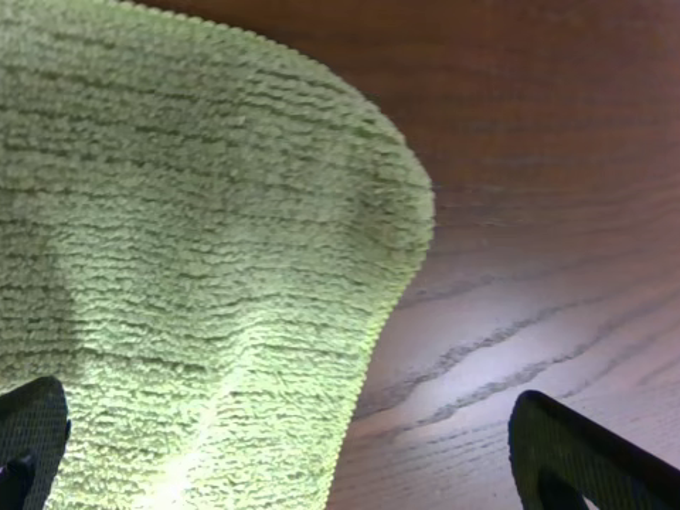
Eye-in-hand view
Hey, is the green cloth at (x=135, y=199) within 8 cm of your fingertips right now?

Yes

